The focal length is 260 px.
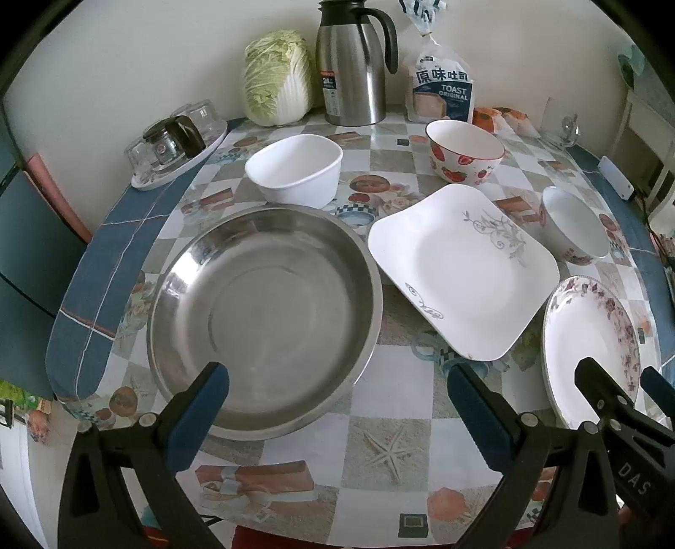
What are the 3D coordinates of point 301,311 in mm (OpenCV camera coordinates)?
(-33, 20, 243)

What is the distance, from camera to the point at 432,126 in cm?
29.6

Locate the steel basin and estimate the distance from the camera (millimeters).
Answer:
[263,312], 247 millimeters

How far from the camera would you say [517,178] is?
0.315 metres

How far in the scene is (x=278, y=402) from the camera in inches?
7.91

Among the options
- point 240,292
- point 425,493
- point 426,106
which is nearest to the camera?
point 425,493

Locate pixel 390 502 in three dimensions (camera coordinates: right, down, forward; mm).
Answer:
(43, 165, 149)

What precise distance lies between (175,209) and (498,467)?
18.99 inches

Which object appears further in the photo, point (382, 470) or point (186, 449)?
point (382, 470)

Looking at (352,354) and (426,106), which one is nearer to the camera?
(352,354)

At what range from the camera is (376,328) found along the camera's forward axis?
19.2 cm

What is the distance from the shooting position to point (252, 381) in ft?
0.697

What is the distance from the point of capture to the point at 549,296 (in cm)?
18.6

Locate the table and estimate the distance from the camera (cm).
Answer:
[379, 443], 17.7 cm

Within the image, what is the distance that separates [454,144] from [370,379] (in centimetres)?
34.4

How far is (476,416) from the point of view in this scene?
0.076 m

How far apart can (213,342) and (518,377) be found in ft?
0.970

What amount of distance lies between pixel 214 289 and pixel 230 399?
125 mm

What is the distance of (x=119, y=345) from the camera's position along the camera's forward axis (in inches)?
9.65
